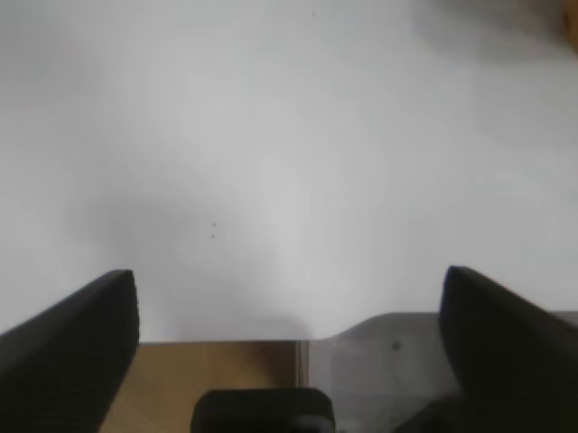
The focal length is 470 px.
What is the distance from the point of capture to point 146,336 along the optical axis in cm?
33.6

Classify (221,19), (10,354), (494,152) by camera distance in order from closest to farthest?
(10,354)
(221,19)
(494,152)

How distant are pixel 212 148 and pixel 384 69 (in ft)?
0.392

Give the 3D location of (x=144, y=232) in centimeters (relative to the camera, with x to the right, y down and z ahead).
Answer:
(-10.0, 1.9, 31.1)

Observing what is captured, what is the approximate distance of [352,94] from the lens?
29.6 centimetres

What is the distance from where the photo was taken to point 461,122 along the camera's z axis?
307 mm

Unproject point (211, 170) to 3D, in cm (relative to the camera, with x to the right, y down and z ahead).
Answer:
(-5.4, -2.2, 30.3)

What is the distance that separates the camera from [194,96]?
289 mm

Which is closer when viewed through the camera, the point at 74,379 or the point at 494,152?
the point at 74,379

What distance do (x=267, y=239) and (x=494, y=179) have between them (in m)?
0.160

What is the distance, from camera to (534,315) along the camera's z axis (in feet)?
0.306

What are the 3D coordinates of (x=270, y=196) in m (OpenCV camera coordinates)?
(-0.016, -0.005, 0.311)

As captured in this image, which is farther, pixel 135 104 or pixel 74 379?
pixel 135 104

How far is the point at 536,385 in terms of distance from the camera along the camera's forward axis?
8.2 centimetres

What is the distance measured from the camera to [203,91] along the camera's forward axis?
0.289 metres

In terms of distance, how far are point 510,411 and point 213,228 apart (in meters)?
0.244

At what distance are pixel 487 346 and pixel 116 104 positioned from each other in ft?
0.842

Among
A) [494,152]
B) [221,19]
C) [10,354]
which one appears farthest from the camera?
[494,152]

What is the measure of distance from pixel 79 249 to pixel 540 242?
1.054 feet

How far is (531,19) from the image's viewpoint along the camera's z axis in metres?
0.291

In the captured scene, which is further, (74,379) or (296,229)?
(296,229)

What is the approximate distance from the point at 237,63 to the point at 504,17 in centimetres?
16.7

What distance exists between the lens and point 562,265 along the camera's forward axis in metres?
0.347
